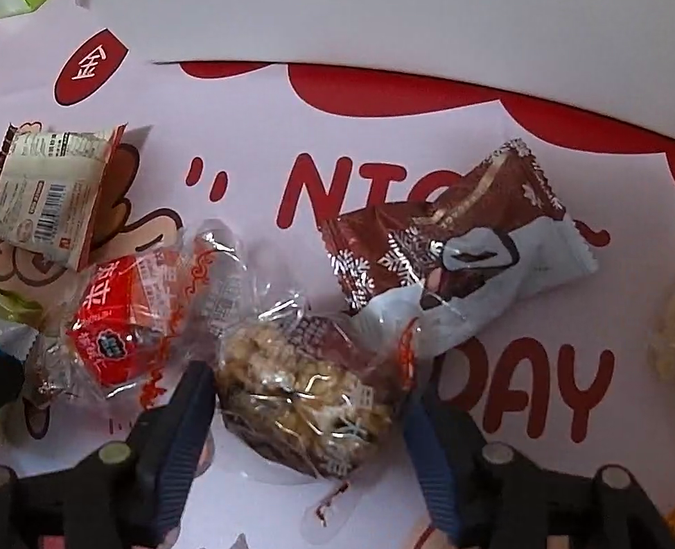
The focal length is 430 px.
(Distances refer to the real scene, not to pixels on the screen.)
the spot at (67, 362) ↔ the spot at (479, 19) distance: 18.8cm
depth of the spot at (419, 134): 15.7cm
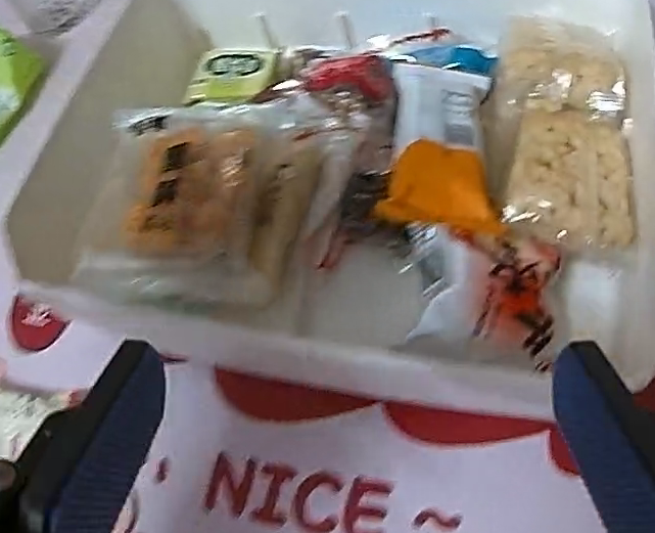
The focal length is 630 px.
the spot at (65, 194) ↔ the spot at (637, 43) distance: 32.5cm
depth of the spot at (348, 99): 32.3cm
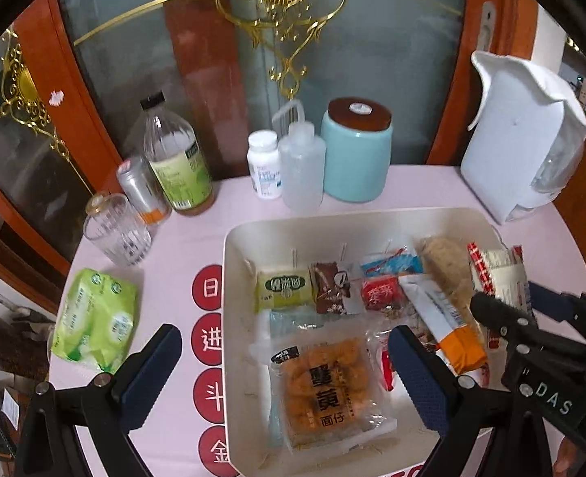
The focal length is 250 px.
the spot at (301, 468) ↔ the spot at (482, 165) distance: 50.6cm
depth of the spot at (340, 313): 24.8cm
